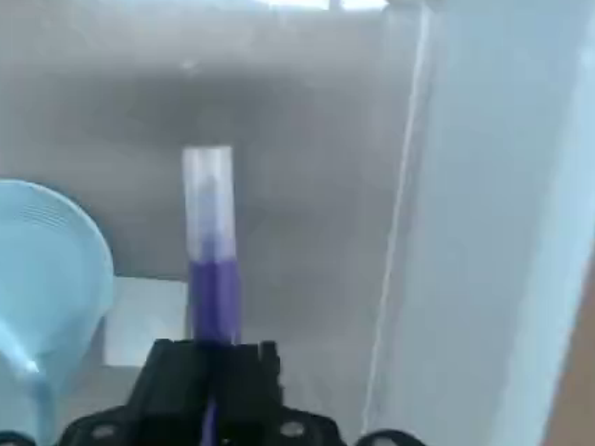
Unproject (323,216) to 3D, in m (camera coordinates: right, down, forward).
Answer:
(0.011, -0.003, 0.238)

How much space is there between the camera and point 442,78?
0.736ft

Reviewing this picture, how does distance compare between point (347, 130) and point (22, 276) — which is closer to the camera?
point (22, 276)

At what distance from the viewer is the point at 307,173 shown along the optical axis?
0.23 m

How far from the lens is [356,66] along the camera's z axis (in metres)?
0.22

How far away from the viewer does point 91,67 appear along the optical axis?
20.4 centimetres

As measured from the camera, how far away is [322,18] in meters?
0.21

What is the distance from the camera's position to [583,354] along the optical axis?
280 mm

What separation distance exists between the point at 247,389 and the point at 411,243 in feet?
0.47

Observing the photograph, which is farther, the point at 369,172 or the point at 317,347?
the point at 317,347

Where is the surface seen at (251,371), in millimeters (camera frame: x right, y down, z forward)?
(-11, 35, 130)

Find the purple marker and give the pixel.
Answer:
[211,248]

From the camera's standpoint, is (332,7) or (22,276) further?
(332,7)

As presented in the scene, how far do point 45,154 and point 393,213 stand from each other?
5.92 inches

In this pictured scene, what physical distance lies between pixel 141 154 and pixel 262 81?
0.190 feet

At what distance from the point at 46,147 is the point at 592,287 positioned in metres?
0.26

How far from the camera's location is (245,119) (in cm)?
21.9

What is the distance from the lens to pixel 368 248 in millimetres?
246
